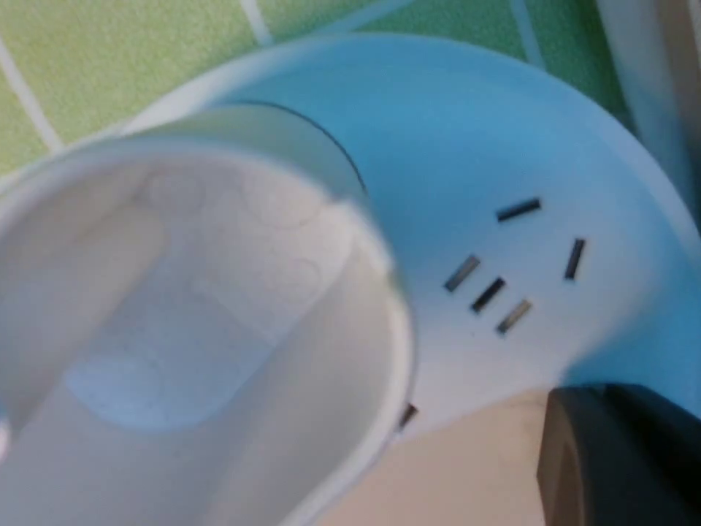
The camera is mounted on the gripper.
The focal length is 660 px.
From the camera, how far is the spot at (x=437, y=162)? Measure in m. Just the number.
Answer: 0.110
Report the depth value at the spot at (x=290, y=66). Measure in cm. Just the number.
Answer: 11.0
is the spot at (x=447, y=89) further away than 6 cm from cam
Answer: yep
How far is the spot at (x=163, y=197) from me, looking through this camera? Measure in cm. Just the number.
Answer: 11.0
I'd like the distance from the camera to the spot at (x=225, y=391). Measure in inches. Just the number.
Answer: 4.8
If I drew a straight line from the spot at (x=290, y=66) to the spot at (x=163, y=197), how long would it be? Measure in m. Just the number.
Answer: 0.030
